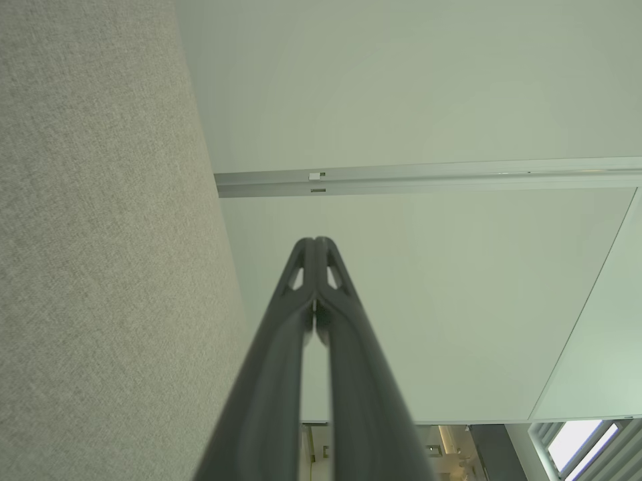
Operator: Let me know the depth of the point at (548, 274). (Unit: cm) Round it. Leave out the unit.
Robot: 84
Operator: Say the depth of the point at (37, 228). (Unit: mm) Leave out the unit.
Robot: 150
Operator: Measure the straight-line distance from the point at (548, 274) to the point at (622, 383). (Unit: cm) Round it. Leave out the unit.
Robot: 59
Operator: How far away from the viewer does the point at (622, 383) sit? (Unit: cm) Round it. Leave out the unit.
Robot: 106
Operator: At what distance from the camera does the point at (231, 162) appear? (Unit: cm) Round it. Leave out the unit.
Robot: 70
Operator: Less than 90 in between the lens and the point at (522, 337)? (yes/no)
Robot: yes
